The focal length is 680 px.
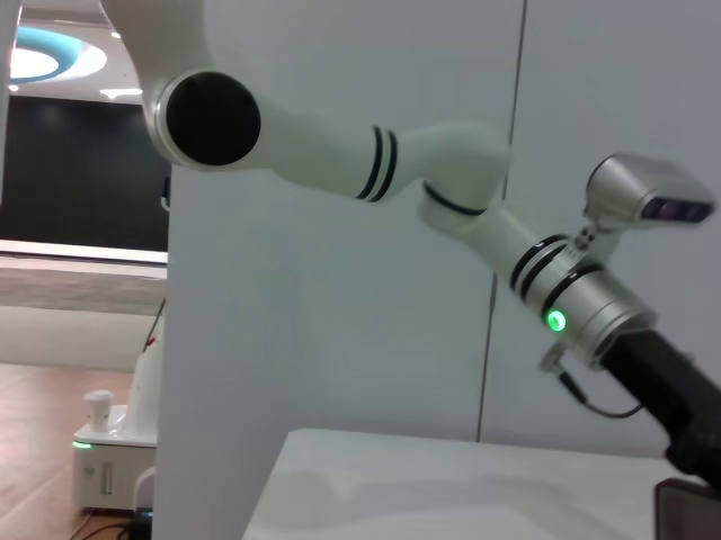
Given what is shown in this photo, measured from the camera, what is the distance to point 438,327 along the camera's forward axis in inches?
30.10

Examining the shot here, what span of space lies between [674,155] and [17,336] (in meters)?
3.48

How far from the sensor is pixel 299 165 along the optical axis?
45.6 centimetres

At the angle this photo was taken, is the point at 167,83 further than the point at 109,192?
No

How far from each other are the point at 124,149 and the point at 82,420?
1.83 meters

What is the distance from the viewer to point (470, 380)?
77.1cm

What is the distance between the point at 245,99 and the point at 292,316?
15.02 inches

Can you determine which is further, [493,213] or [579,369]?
[579,369]

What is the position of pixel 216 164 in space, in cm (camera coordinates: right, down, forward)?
(-9.5, -6.8, 43.1)

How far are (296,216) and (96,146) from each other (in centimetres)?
356.6

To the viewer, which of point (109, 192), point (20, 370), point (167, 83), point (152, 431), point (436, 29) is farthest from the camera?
point (109, 192)

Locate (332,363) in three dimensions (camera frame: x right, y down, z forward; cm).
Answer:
(-4.0, 10.4, 77.3)

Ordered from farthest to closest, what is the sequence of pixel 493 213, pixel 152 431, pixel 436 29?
pixel 152 431, pixel 436 29, pixel 493 213

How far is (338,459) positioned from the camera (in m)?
0.67

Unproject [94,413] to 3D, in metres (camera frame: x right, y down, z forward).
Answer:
(-0.743, 0.382, 1.867)

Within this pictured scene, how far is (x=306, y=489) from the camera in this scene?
0.59m

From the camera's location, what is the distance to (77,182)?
398.3 centimetres

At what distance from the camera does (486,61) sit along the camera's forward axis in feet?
2.38

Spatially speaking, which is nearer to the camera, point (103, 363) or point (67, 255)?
point (103, 363)

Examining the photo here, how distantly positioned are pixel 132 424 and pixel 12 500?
1.464ft

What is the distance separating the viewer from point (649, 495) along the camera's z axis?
647 mm

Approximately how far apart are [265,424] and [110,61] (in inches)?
142.99

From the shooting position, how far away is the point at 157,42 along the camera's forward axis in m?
0.40
